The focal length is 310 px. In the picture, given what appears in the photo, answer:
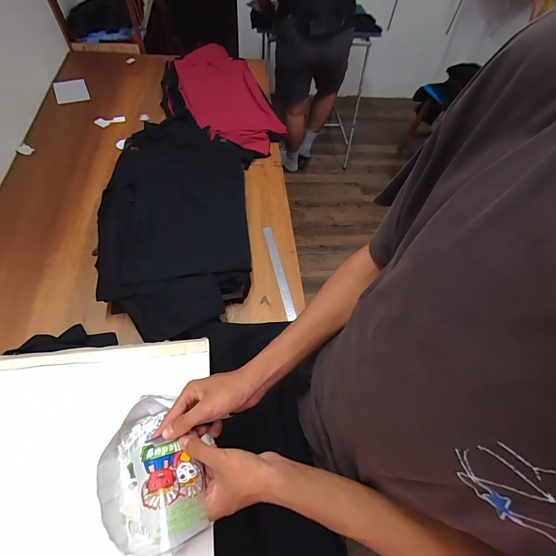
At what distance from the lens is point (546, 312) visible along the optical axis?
7.08 inches

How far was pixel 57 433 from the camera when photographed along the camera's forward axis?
50.5 centimetres

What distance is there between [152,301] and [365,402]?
0.549 m

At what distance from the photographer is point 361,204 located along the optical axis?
2.158 m

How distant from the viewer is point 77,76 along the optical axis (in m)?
1.204

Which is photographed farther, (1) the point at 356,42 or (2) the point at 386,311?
(1) the point at 356,42

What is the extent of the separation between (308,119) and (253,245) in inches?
57.84

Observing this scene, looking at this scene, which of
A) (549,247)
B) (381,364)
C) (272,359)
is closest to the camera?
(549,247)

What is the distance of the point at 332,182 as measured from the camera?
2.245 metres

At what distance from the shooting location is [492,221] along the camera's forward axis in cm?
21.6

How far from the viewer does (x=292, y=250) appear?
36.44 inches

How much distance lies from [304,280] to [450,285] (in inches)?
60.01

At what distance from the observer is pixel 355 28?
1.694m

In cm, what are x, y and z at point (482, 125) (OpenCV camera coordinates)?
(16.3, -12.2, 24.1)

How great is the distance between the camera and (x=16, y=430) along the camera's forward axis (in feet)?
1.623

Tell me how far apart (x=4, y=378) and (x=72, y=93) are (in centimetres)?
114.3

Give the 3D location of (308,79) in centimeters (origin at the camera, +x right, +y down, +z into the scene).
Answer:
(18.2, -120.8, 184.0)

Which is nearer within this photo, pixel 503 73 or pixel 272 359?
pixel 503 73

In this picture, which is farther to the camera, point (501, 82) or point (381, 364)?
point (381, 364)

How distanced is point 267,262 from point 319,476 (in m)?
0.590

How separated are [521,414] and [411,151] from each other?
281.8 centimetres

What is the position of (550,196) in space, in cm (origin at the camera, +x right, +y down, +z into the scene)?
(17.0, -5.1, 18.8)

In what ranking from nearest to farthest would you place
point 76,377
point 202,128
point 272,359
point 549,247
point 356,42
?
1. point 549,247
2. point 272,359
3. point 76,377
4. point 202,128
5. point 356,42
